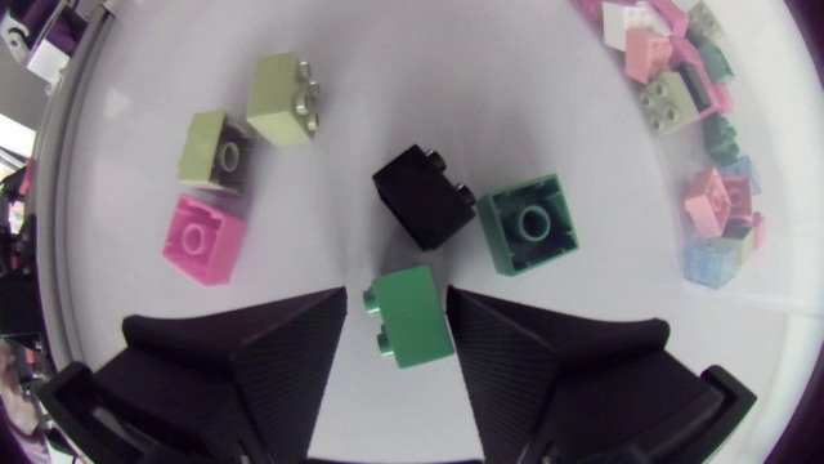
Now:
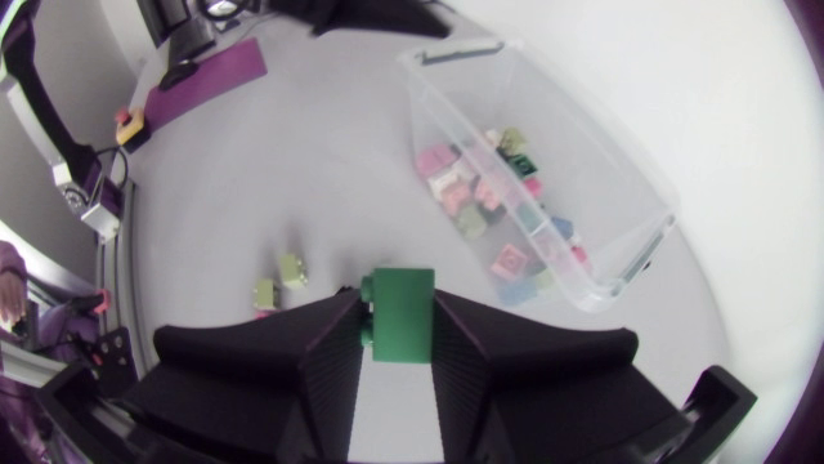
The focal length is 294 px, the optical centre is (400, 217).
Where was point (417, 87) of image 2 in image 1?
out of view
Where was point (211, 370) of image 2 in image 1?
on the gripper
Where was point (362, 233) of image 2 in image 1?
[466, 51]
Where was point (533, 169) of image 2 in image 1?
[728, 70]
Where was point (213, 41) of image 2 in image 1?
out of view
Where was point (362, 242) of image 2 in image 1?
[464, 67]
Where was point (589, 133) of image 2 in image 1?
out of view
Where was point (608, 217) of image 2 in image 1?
out of view
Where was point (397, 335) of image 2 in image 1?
moved
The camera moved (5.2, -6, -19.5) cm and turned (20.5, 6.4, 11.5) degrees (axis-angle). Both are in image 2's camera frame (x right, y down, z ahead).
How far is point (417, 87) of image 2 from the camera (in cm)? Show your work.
In image 1: out of view, so can't triangulate
Estimated depth ≈ 23.8 cm
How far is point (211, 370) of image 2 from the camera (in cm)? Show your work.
In image 1: it moves with the camera, so can't triangulate
Estimated depth ≈ 3.9 cm
